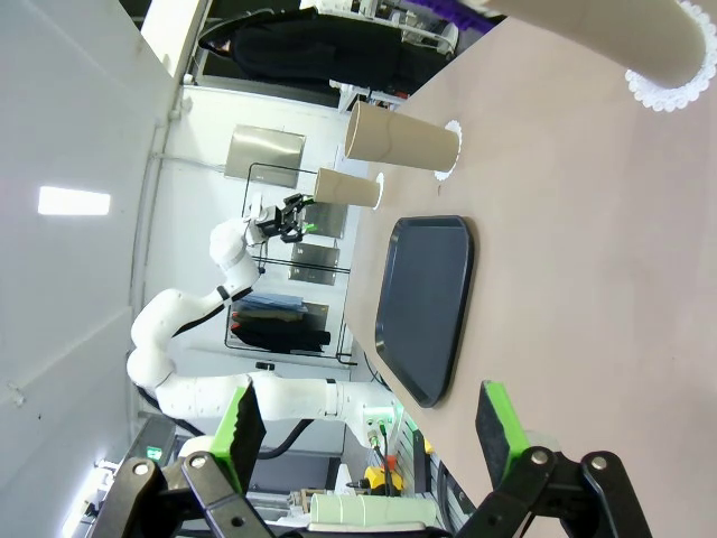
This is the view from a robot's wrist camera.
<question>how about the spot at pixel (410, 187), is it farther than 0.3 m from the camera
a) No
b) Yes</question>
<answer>b)</answer>
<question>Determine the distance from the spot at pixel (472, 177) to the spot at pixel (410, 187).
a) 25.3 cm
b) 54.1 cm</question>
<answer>a)</answer>
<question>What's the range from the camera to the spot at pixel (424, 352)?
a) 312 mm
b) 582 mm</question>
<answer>b)</answer>
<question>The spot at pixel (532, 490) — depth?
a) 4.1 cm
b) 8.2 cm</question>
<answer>b)</answer>
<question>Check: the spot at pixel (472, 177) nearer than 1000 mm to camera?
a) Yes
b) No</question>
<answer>a)</answer>
